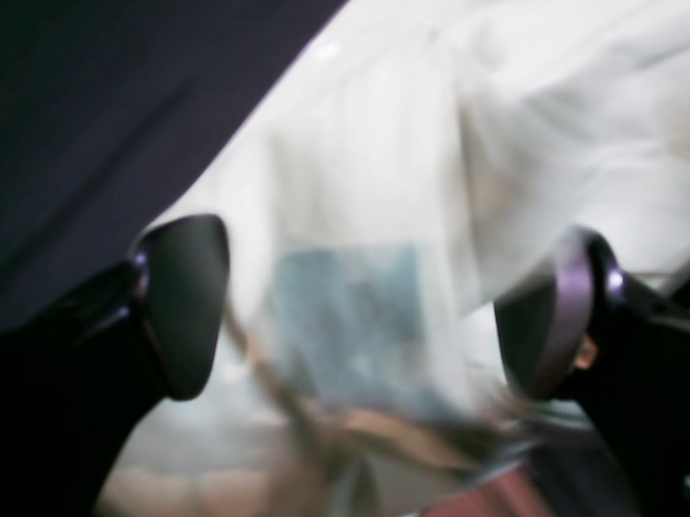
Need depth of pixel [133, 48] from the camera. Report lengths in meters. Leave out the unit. 0.183
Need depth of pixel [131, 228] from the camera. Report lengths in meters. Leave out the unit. 0.203
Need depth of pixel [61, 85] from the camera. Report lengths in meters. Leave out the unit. 0.186
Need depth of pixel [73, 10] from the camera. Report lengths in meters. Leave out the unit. 0.179
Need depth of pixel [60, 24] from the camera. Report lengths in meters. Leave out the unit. 0.180
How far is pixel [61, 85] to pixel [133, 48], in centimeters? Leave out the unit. 3.3
